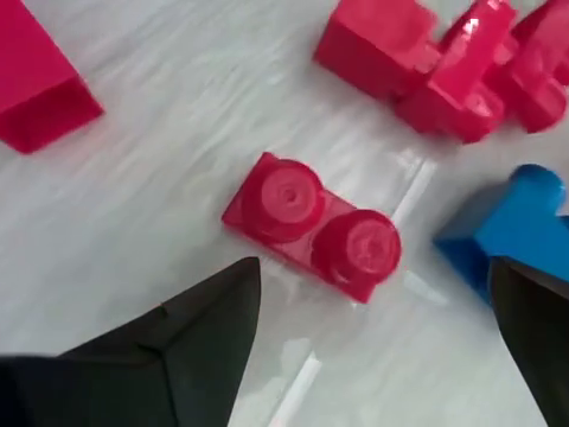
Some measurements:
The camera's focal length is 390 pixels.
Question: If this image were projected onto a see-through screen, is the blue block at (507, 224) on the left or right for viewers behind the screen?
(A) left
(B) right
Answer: (A) left

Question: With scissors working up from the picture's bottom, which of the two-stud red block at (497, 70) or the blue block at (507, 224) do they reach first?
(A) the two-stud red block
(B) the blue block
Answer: (B) the blue block

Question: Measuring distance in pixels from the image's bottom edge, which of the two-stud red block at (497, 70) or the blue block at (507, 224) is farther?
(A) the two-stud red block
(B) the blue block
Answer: (A) the two-stud red block

